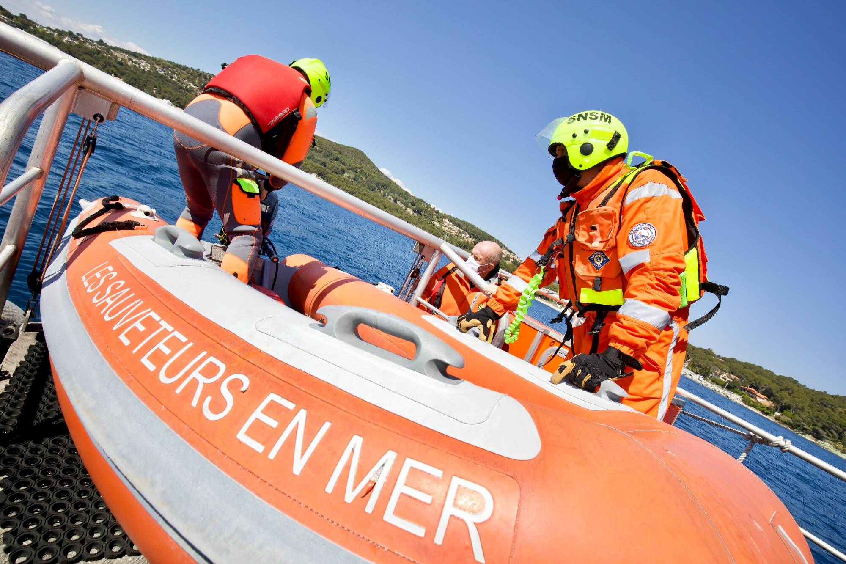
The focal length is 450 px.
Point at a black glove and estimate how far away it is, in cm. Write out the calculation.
Pixel: (594, 368)
Edge pixels: (549, 378), (638, 361)
Size in pixels = √((638 − 549)² + (378 − 361)²) = 91 px
Physical size ≈ 23.0 cm
Distance = focal length × physical size ÷ size in pixels = 450 × 23.0 ÷ 91 = 113.7 cm
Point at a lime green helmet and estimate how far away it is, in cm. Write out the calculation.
Pixel: (585, 138)
Edge pixels: (537, 137), (627, 139)
Size in pixels = √((627 − 537)² + (139 − 137)²) = 90 px
Physical size ≈ 29.2 cm
Distance = focal length × physical size ÷ size in pixels = 450 × 29.2 ÷ 90 = 146.0 cm
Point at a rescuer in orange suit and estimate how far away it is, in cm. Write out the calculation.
Pixel: (609, 266)
Edge pixels: (586, 114), (634, 408)
Size in pixels = √((634 − 586)² + (408 − 114)²) = 298 px
Physical size ≈ 89.8 cm
Distance = focal length × physical size ÷ size in pixels = 450 × 89.8 ÷ 298 = 135.6 cm
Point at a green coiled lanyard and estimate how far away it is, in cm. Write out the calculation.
Pixel: (523, 306)
Edge pixels: (507, 343), (541, 267)
Size in pixels = √((541 − 507)² + (343 − 267)²) = 83 px
Physical size ≈ 30.6 cm
Distance = focal length × physical size ÷ size in pixels = 450 × 30.6 ÷ 83 = 165.9 cm
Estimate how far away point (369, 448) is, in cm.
74.7
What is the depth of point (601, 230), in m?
1.351
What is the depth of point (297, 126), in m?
1.568
